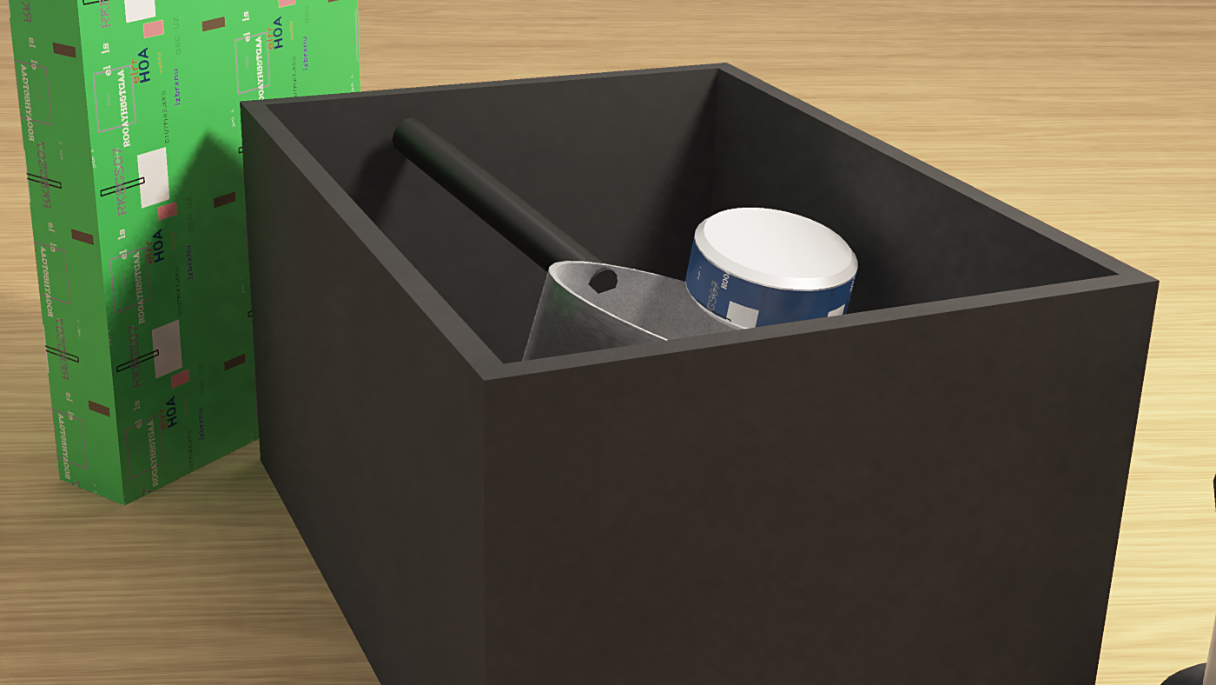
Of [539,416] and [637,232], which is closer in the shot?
[539,416]

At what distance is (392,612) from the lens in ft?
2.57

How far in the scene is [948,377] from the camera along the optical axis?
2.290ft

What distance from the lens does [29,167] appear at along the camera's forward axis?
3.048ft

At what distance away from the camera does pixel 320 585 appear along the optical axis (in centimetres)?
90.4

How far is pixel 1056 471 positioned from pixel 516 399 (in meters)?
0.26

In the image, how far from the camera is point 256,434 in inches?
41.61

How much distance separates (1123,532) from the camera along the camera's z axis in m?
0.98

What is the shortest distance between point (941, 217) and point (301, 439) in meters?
0.35

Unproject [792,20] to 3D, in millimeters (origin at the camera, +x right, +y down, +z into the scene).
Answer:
(236, -412, 2213)

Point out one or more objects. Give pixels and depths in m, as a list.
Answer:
- can [769,269]: 0.855 m

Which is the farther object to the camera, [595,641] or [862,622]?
[862,622]

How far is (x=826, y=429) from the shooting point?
68.3 centimetres

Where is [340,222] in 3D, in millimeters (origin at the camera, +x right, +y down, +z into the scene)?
(-120, -54, 774)

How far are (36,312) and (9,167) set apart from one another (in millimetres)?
366

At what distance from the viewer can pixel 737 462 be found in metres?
0.67

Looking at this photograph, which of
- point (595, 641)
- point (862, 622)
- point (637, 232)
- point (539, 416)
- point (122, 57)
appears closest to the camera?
point (539, 416)

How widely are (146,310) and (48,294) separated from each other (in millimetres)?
55
